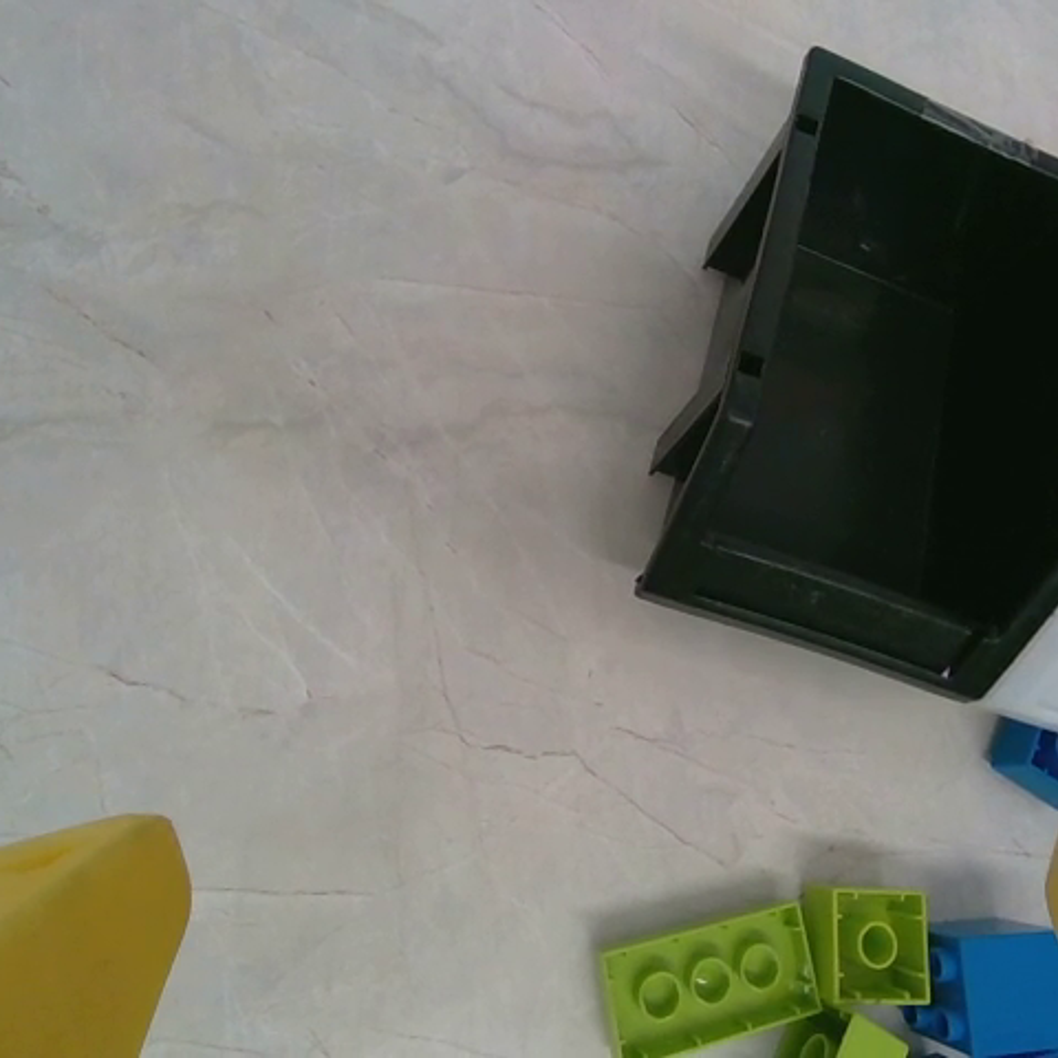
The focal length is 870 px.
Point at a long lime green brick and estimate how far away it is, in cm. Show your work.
Location: (717, 981)
Edge pixels: (609, 1010), (810, 957)
Span in the image = √((810 - 609)² + (1010 - 957)²) = 208 px
Actual span ≈ 6.3 cm
Distance from the camera = focal length × actual span / span in the image = 870 × 6.3 / 208 = 26.4 cm
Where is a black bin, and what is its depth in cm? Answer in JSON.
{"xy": [882, 457], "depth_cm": 33.1}
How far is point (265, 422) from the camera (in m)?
0.276
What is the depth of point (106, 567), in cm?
25.1
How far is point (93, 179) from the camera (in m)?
0.283
